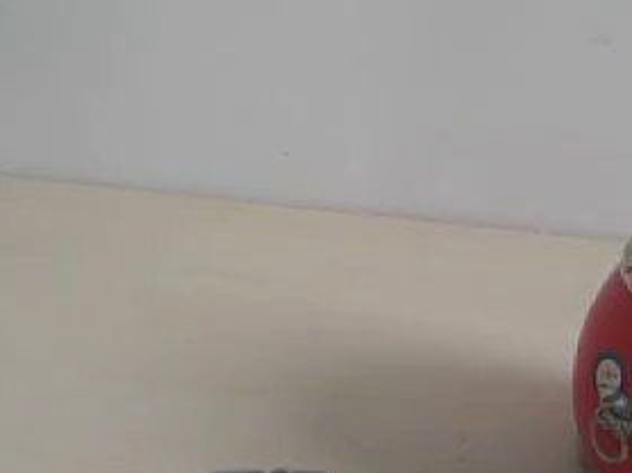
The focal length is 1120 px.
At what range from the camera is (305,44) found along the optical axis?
0.67 m

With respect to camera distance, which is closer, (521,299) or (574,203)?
(521,299)

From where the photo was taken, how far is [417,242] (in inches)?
27.10

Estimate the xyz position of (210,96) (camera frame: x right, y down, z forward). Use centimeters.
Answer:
(-6.5, -8.6, 69.0)

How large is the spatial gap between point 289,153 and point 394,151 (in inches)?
2.58

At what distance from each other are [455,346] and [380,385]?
59mm

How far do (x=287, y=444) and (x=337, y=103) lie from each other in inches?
10.55

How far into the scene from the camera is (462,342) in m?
0.58

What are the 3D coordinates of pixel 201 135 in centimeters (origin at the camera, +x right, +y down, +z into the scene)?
(-7.2, -6.4, 70.2)

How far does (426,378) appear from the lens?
1.795 ft

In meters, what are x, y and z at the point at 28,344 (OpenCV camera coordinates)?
(-0.139, 0.052, 0.536)

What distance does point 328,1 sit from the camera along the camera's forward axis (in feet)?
2.17

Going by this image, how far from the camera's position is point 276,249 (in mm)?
659

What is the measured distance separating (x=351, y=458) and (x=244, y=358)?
89mm

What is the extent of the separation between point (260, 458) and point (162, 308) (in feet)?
0.44

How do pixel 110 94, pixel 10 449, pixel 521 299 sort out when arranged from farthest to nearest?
pixel 110 94 > pixel 521 299 > pixel 10 449

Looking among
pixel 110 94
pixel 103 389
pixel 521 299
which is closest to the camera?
pixel 103 389

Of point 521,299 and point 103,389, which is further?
point 521,299

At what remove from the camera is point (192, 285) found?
60.8cm

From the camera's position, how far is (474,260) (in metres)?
0.67

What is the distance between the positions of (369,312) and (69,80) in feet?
0.80

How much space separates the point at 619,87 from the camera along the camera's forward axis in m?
0.68

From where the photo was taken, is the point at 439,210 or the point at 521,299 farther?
the point at 439,210
